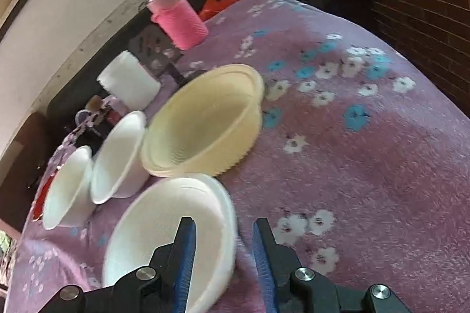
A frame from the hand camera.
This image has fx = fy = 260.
How wide should I open the fingers to get around the cream plastic bowl at x=205, y=129 (meters)? Just the number.
=> 0.135
So how far away from us is the white container at x=125, y=78 in this picture (meters)? Just the number.
=> 0.440
What's the depth to the cream plastic bowl at x=205, y=129 (meters)? Just the number.
=> 0.307
In this picture, how far from the camera is the pink bottle (meters)? Just the number.
=> 0.470
